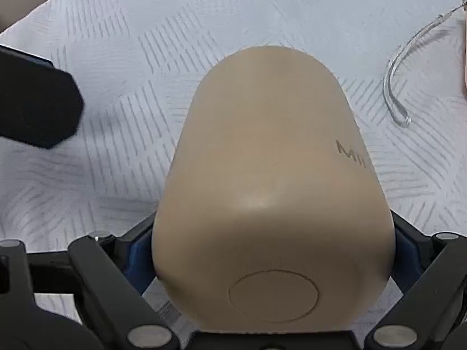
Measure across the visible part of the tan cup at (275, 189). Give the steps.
True size ≈ 5.8 cm
Opposite edges: (164, 189), (381, 189)
Apparent size = 381 − 164 = 217 px
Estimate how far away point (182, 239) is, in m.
0.096
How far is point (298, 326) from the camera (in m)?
0.105
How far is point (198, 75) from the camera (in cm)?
27.5
